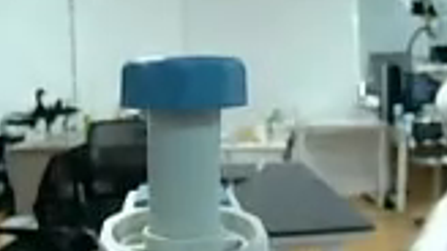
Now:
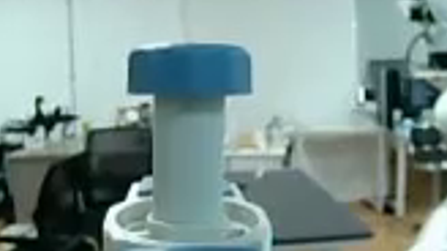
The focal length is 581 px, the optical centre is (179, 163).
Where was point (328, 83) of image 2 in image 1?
[329, 76]
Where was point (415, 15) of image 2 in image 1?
[417, 8]
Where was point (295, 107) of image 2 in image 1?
[296, 101]
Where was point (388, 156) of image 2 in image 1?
[389, 151]
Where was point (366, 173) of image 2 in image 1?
[367, 167]
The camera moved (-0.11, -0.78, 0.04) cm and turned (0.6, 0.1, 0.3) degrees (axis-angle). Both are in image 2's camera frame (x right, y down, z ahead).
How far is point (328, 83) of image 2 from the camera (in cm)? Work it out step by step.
Match in image 1: (329, 76)
Lens distortion: small
Corrected for the turn = (329, 76) rotated by (-0.6, -0.1, -0.3) degrees = (327, 81)
Parallax in y = 81 - 83 = -2 px, too small to triangulate
Estimated depth ~ 512.2 cm
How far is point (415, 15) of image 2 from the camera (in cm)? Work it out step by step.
Match in image 1: (417, 8)
Lens distortion: too large to triangulate
Estimated depth ~ 204.2 cm
